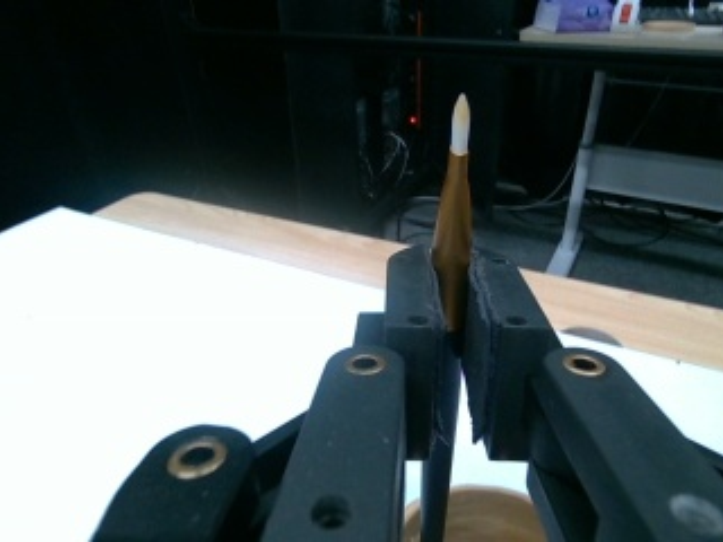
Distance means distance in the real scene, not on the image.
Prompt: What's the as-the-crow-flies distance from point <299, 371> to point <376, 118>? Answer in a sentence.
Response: That's roughly 1.62 m.

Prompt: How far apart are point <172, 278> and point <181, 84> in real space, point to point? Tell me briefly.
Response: Approximately 1.14 m.

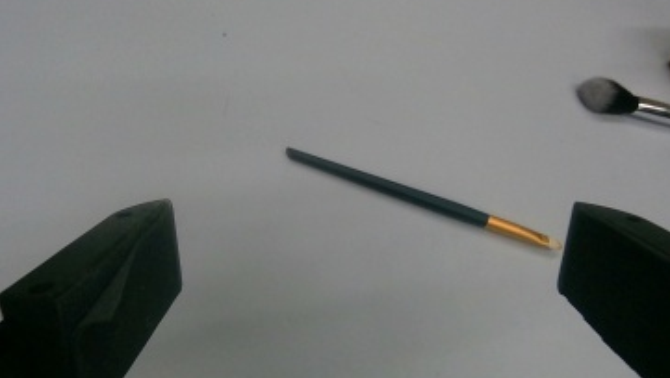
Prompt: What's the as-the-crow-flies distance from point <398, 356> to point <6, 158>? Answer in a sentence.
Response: That's roughly 0.19 m.

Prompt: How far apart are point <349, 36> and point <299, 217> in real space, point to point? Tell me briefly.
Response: Approximately 0.14 m.

